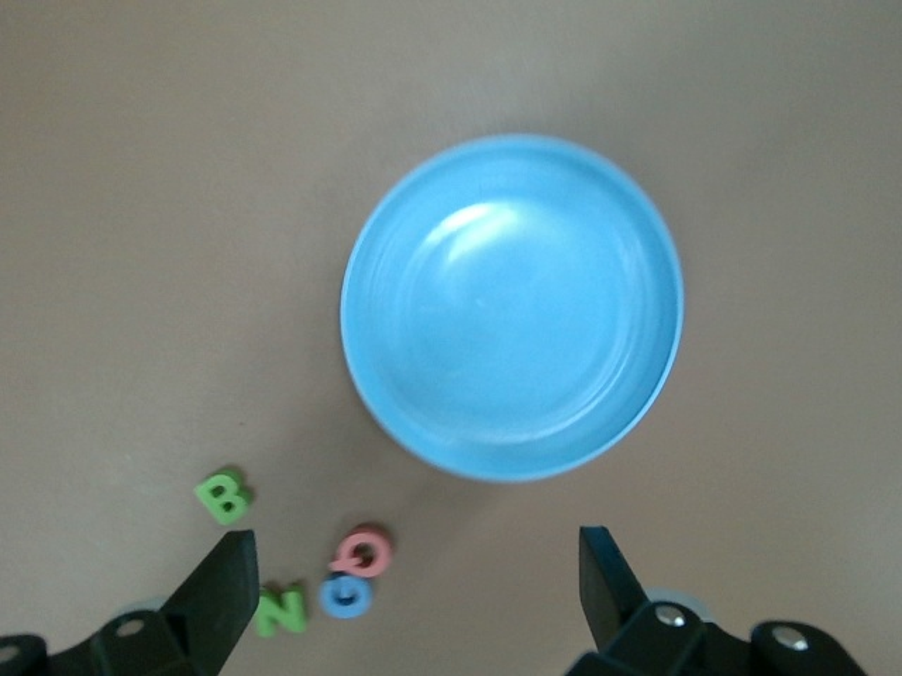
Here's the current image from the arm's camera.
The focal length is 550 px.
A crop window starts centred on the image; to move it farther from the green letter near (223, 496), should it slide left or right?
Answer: right
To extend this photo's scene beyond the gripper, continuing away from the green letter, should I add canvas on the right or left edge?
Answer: right
